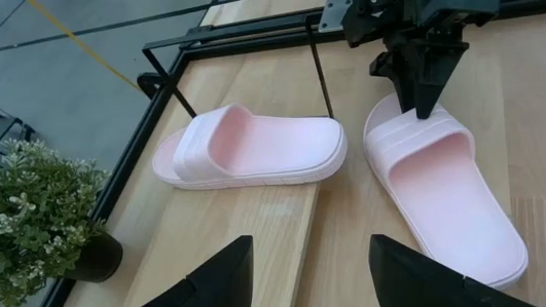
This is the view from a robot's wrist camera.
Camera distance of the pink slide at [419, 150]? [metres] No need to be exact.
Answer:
~0.34 m.
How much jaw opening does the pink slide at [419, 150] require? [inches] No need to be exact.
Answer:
~3 in.
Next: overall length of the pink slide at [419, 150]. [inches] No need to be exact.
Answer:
~10 in.
